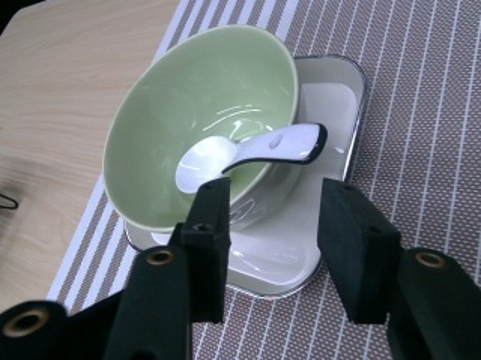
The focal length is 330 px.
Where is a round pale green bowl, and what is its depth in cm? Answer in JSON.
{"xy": [218, 89], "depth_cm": 21.3}
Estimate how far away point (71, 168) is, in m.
0.334
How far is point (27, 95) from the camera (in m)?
0.460
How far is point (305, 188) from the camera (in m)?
0.196
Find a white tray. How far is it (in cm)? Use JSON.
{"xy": [275, 255], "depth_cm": 18.9}
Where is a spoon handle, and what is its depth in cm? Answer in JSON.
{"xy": [290, 144], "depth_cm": 12.4}
